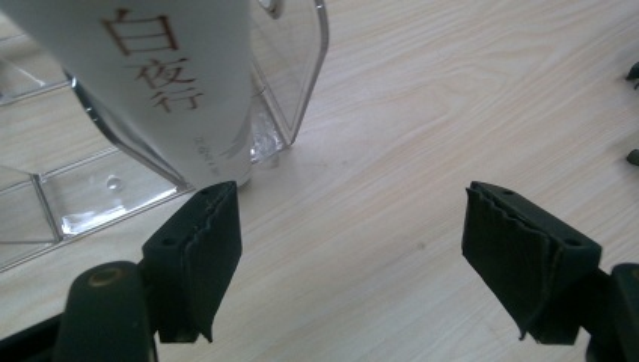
- depth reading for the point at column 504, row 177 (centimeters): 26.4
- the point at column 588, row 95 vs the point at column 174, row 323 depth delta (centimeters): 22.5
- depth of the point at column 278, row 88 (centimeters): 24.2
- lens-to-point at column 606, row 234 distance (centimeters): 27.2
- depth at the point at column 458, row 287 (centimeters): 24.2
